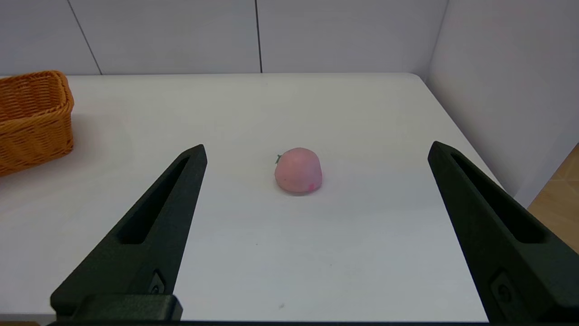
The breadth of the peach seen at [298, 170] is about 2.3 in.
